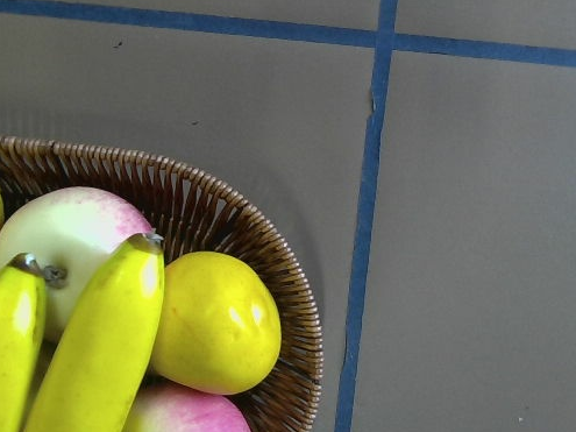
In the real scene, the round yellow fruit @ <212, 320> and the pale apple @ <68, 234> are separated by 80 mm, point to point.
Along the camera's viewing axis, the pale apple @ <68, 234> is 261 mm out.
Looking through the camera, the round yellow fruit @ <212, 320> is about 256 mm away.
The image puts pixel <151, 20> at a depth of 328 mm.
